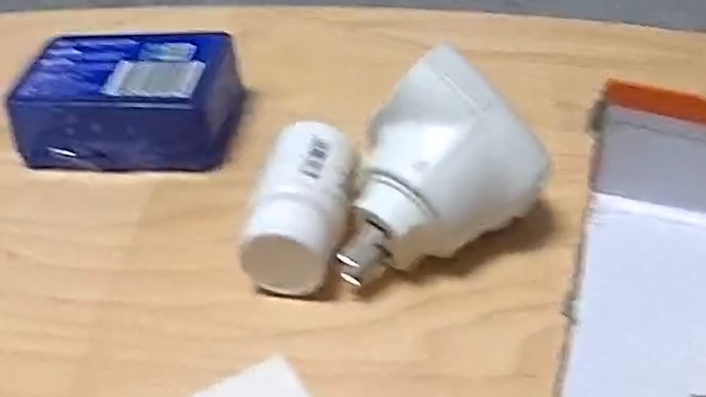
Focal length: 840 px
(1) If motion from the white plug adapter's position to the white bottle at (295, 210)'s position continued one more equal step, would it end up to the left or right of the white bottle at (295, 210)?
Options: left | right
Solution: left
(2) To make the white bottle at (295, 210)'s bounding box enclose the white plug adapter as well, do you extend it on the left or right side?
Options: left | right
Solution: right
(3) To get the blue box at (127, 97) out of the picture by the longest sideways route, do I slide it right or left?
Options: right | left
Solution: right
